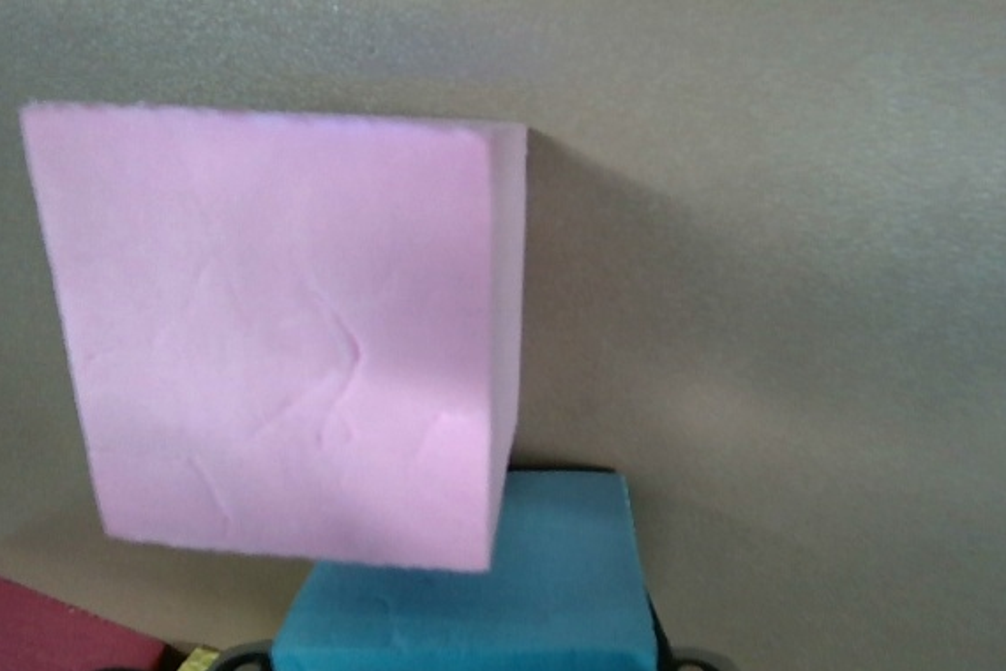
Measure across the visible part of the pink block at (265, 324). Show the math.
Actual span ≈ 6.2 cm
Edges: (255, 552), (276, 113)
Span in pixels = √((276 - 255)² + (552 - 113)²) = 440 px
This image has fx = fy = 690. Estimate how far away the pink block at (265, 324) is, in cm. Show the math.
Distance = focal length × actual span / span in pixels = 690 × 6.2 / 440 = 9.7 cm
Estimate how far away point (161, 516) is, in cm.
10.1
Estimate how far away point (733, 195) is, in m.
0.14
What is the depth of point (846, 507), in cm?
15.7
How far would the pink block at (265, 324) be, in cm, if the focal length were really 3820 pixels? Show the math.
Distance = focal length × actual span / span in pixels = 3820 × 6.2 / 440 = 53.8 cm
